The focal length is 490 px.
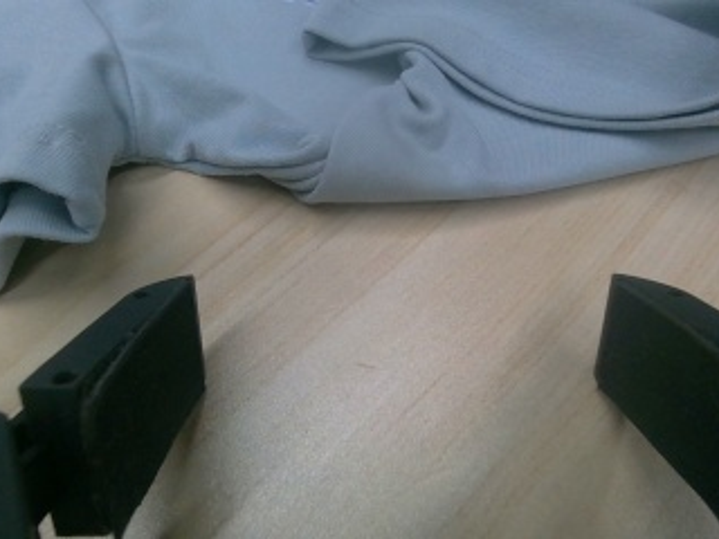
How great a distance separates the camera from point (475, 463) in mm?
91

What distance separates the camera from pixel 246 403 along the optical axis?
3.81 inches

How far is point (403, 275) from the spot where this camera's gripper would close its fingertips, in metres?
0.006

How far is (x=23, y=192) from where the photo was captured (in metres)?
0.093

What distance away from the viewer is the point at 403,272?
0.116 meters

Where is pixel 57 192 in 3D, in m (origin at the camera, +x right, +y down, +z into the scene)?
(-0.058, -0.015, 0.091)

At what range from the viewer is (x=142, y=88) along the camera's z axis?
0.129m

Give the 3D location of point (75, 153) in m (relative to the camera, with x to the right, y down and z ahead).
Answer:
(-0.058, -0.023, 0.097)

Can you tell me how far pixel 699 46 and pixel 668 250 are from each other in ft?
0.214

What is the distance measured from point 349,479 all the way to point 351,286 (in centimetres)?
4.2

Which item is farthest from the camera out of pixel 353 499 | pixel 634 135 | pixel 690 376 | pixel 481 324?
pixel 634 135

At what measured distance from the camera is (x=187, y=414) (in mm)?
91

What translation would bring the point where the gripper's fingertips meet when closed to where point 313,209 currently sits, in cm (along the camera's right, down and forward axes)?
(-2.1, -2.2, 1.5)

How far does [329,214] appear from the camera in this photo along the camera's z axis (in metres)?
0.126

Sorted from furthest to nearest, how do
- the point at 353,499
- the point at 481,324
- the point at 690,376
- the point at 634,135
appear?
the point at 634,135 → the point at 481,324 → the point at 353,499 → the point at 690,376

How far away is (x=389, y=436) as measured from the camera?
0.093 m

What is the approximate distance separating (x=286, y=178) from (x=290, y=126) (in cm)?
1.3

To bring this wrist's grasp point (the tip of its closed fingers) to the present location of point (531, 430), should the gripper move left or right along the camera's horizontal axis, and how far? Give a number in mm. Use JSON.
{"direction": "right", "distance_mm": 25}

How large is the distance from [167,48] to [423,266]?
0.109 m

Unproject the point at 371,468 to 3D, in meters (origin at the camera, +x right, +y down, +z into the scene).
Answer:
(0.002, 0.037, 0.090)

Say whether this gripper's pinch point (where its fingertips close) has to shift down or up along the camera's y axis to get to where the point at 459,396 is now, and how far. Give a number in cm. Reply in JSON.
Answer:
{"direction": "down", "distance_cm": 1.9}

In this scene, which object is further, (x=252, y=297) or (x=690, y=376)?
(x=252, y=297)

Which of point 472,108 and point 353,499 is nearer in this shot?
point 353,499

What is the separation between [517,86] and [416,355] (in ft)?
0.283

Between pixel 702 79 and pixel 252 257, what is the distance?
0.438ft

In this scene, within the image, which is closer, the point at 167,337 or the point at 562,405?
the point at 167,337

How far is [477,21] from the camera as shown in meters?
0.147
